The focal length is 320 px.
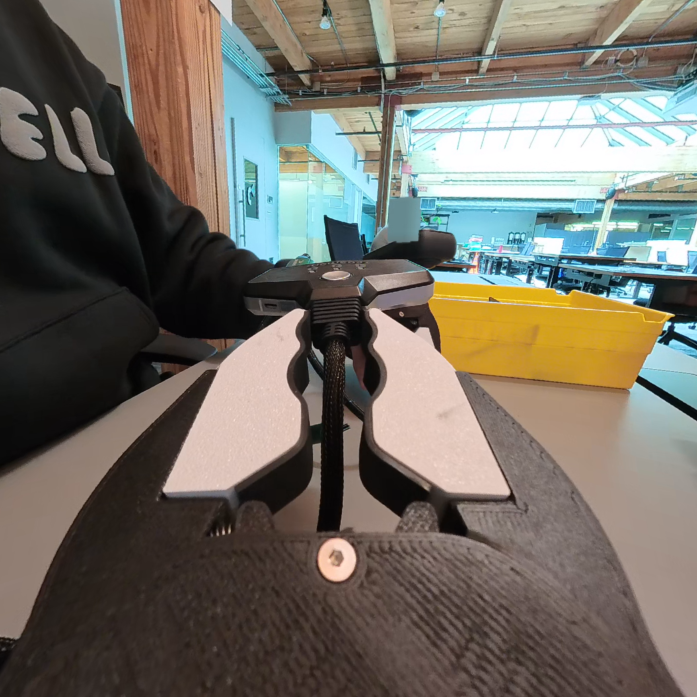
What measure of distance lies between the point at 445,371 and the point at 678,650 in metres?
0.184

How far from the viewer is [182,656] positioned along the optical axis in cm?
4.2

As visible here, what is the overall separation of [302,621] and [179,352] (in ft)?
1.918

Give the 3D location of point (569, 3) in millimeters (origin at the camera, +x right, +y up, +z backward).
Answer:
(2342, 3677, -3348)

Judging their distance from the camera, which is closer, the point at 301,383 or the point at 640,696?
the point at 640,696

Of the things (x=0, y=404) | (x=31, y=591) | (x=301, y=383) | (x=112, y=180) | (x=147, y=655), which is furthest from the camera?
(x=112, y=180)

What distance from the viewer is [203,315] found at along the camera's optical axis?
41.7 cm

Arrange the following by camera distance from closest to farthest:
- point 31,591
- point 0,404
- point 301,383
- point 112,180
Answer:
1. point 301,383
2. point 31,591
3. point 0,404
4. point 112,180

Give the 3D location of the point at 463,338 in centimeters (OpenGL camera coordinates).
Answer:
(15.1, 1.6, -43.1)

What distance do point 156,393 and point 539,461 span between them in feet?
1.201

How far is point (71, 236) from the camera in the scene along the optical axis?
0.271 metres

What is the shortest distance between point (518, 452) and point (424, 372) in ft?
0.100

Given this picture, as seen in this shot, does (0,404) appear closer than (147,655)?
No

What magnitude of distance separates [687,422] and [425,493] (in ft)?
1.487

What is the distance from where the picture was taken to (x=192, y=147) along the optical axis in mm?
795

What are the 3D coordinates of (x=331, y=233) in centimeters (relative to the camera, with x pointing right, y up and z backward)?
(-7.5, 51.3, -139.6)

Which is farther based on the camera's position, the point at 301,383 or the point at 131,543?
the point at 301,383

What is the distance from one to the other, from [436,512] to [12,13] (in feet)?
1.476

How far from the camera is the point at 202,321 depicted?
1.386 ft

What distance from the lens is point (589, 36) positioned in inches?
153.94

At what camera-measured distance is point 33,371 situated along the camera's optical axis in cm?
22.7

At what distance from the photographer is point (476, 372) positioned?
0.452m

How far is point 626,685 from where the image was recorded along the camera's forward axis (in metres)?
0.042
